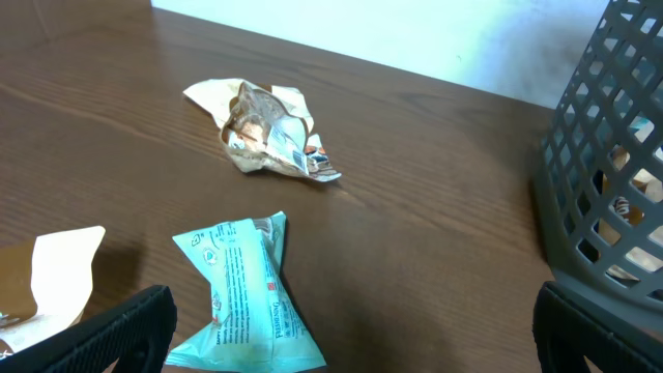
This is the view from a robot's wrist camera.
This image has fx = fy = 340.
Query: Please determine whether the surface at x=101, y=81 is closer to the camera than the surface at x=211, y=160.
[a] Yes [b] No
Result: b
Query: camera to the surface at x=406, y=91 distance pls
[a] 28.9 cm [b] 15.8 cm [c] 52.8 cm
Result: c
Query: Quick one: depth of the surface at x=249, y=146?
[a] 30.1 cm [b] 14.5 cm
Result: a
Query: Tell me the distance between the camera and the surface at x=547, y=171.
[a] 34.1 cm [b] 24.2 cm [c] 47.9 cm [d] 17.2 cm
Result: a
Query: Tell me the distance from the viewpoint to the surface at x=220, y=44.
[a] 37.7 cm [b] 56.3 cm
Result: b
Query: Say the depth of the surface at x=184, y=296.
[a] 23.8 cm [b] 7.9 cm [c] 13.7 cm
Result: a
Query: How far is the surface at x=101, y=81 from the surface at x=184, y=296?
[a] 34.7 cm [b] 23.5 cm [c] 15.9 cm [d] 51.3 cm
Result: a
